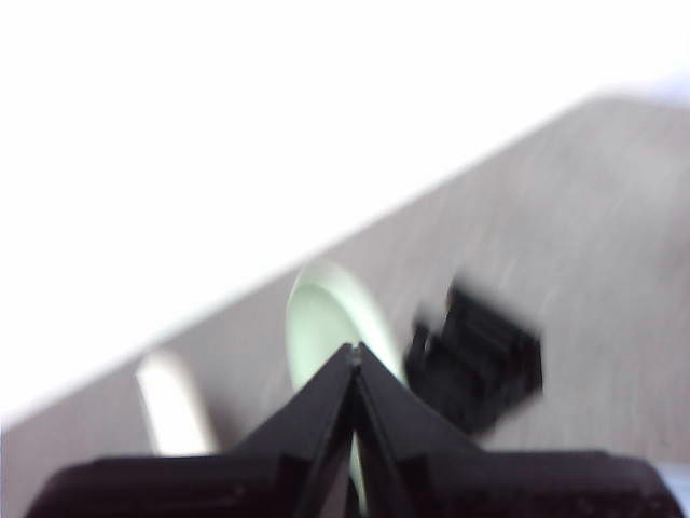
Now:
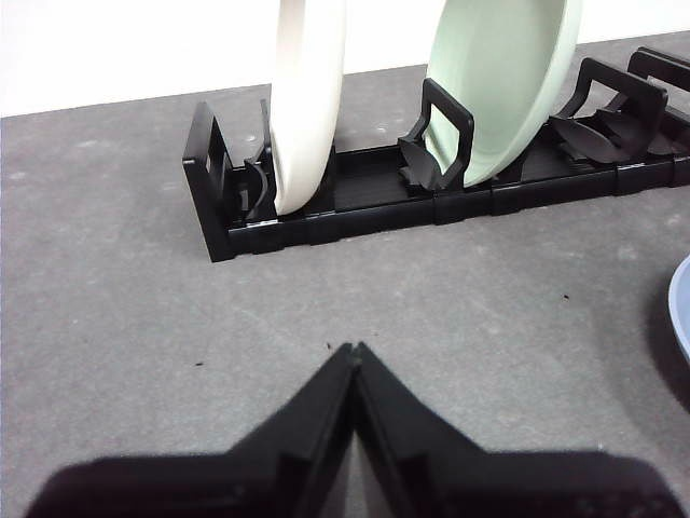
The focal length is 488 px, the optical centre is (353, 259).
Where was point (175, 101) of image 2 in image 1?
[59, 409]
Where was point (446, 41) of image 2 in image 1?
[302, 343]
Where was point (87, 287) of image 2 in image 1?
out of view
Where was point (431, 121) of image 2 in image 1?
hidden
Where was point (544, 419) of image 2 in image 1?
out of view
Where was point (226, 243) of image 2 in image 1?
out of view
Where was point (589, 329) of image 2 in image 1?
out of view
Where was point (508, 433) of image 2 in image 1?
out of view
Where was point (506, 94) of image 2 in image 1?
hidden
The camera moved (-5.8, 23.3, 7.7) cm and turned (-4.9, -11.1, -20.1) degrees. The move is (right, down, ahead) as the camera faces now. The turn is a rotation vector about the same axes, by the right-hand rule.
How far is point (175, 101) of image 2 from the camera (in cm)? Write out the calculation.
Same point in image 1: (59, 409)
Lens distortion: small
Corrected for the turn = (59, 409) rotated by (4.9, 11.1, 20.1) degrees = (155, 271)
Parallax in y = 271 − 101 = 170 px
Pixels from centre = 271 − 259 = 12 px
Depth = (focal length × move down − pixels from centre × move ahead) ÷ parallax = (488 × 23.3 − 12 × 7.7) ÷ 170 = (11370.4 − 92.4) ÷ 170 = 11278 ÷ 170 = 66.3 cm
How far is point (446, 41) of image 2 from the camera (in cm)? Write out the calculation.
Same point in image 1: (302, 343)
Lens distortion: small
Corrected for the turn = (302, 343) rotated by (4.9, 11.1, 20.1) degrees = (377, 295)
Parallax in y = 295 − 41 = 254 px
Pixels from centre = 295 − 259 = 36 px
Depth = (focal length × move down − pixels from centre × move ahead) ÷ parallax = (488 × 23.3 − 36 × 7.7) ÷ 254 = (11370.4 − 277.2) ÷ 254 = 11093.2 ÷ 254 = 43.7 cm
